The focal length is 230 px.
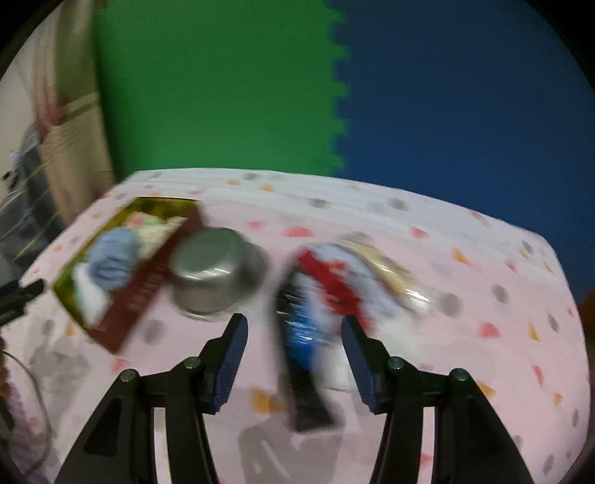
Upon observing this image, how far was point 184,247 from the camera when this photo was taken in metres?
0.244

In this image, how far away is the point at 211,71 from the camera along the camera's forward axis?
349 millimetres

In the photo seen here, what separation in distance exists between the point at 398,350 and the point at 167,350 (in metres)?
0.231

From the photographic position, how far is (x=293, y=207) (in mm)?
362

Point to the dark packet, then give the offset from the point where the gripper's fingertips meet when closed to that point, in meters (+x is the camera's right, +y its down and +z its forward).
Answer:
(303, 376), offset (0.007, 0.065, 0.047)

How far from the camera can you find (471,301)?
21.7 cm

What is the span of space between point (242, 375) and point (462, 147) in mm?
480

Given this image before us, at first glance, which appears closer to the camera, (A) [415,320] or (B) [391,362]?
(B) [391,362]

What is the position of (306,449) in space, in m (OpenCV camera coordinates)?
(0.010, 0.150, 0.133)

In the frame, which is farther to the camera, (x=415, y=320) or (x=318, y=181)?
(x=318, y=181)

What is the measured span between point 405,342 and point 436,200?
12.10 inches

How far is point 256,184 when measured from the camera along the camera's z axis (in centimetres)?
42.4

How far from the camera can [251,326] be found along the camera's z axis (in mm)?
218

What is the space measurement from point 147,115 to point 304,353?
0.705 metres

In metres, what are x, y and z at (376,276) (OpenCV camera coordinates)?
(0.085, 0.019, 0.224)

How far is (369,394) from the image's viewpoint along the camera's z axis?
0.222ft

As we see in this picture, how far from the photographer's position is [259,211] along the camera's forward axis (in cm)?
35.9

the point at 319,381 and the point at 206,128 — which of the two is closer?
the point at 319,381
